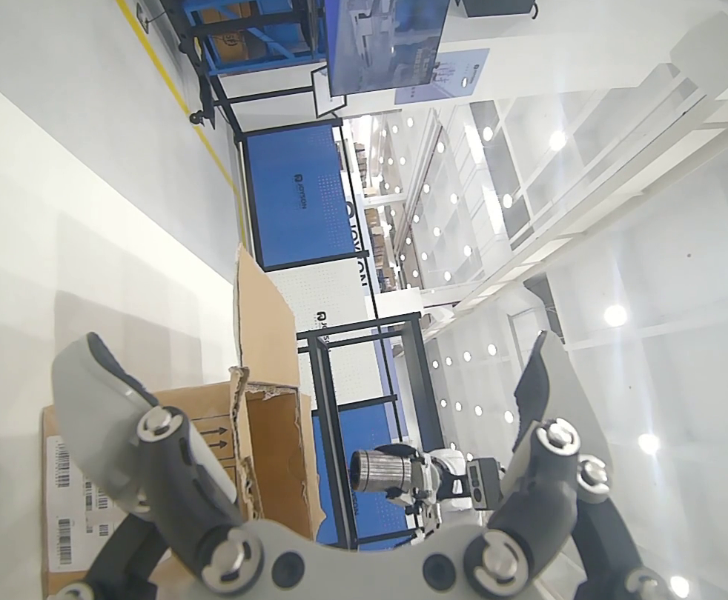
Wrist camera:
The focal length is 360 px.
<question>Less than 5.7 ft between the lens and the point at (395, 387)? Answer yes or no.</question>
<answer>no</answer>
<question>What distance separates the point at (267, 207) from the point at (150, 10) in feet? A rough figure will do. Number only.</question>
<answer>6</answer>
<question>If I'm looking through this camera, how far away is the point at (239, 69) in feet? A rough figure will do. Number only.</question>
<answer>10</answer>
<question>I want to know how far the point at (336, 365) is from the camera. [feet] A rough figure will do. Number only.</question>
<answer>11</answer>
<question>Is the point at (558, 229) further away from the camera than the white barcode sticker at (72, 500)? Answer yes or no.</question>
<answer>yes</answer>
<question>What's the straight distance from the point at (395, 387) over to the white barcode sticker at (72, 500) in feet? A rough figure will do. Number only.</question>
<answer>11</answer>
<question>distance camera the point at (267, 207)
[feet] A rough figure will do. Number only.</question>
<answer>12</answer>
<question>what's the real distance the point at (336, 365) to the point at (239, 69)
[feet] A rough figure will do. Number only.</question>
<answer>9</answer>
